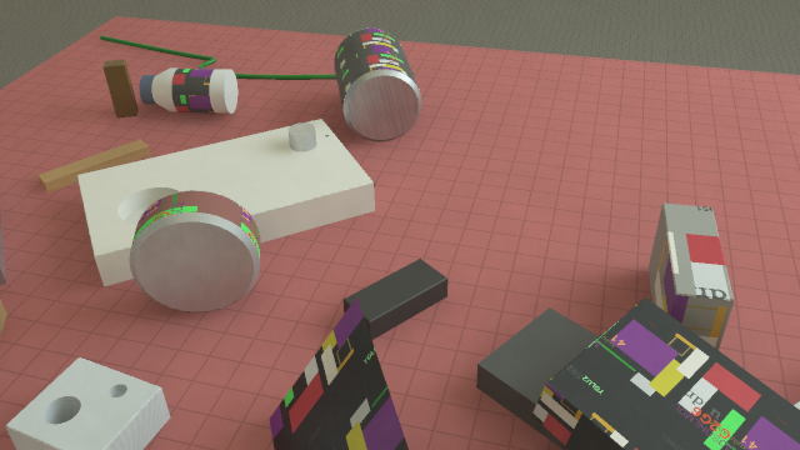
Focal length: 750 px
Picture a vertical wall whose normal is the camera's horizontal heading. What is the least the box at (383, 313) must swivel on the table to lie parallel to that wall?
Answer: About 39°
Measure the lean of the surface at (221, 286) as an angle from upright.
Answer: About 0°
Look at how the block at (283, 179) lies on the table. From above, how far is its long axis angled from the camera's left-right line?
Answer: About 25°
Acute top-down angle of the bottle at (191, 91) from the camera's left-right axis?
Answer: About 6°
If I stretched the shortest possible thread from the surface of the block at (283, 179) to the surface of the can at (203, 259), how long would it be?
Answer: About 2.1 cm
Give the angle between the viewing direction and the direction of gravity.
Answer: About 54°
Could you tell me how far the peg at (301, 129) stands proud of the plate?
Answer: About 1.6 cm
